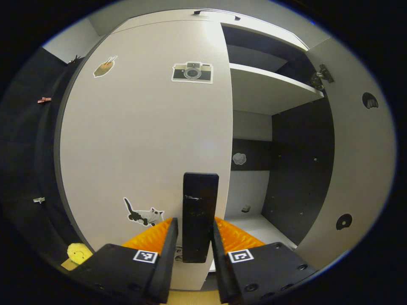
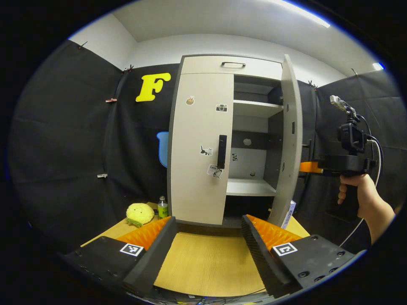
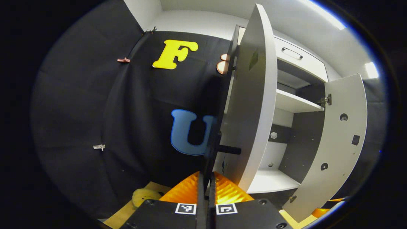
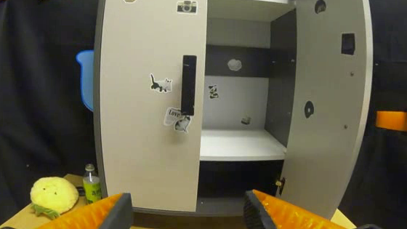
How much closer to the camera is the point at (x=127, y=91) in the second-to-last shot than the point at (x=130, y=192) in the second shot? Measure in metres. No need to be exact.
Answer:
0.55
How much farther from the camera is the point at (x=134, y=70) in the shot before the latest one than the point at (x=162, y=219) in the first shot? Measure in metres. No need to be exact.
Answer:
0.35
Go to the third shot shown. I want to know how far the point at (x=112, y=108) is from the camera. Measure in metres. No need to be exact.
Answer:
0.49
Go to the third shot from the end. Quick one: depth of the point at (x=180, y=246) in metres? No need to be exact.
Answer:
0.54
